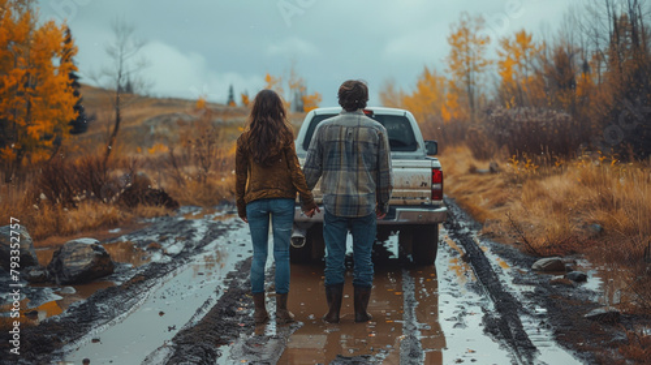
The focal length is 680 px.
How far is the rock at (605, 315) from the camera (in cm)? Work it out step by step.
Edge pixels: (585, 314), (621, 320)
Physical size ≈ 30.1 cm
Size in the image = √((621 − 585)² + (320 − 314)²) = 36 px
Depth = focal length × physical size ÷ size in the image = 680 × 30.1 ÷ 36 = 568.6 cm
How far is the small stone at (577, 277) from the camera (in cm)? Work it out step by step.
Edge pixels: (565, 275), (587, 279)
Physical size ≈ 24.4 cm
Size in the image = √((587 − 565)² + (279 − 275)²) = 22 px
Depth = focal length × physical size ÷ size in the image = 680 × 24.4 ÷ 22 = 754.2 cm
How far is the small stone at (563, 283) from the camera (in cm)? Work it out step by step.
Edge pixels: (549, 282), (575, 285)
Physical size ≈ 28.7 cm
Size in the image = √((575 − 549)² + (285 − 282)²) = 26 px
Depth = focal length × physical size ÷ size in the image = 680 × 28.7 ÷ 26 = 750.6 cm
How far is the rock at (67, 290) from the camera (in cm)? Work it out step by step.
Edge pixels: (58, 291), (76, 291)
Physical size ≈ 19.1 cm
Size in the image = 76 − 58 = 18 px
Depth = focal length × physical size ÷ size in the image = 680 × 19.1 ÷ 18 = 721.6 cm
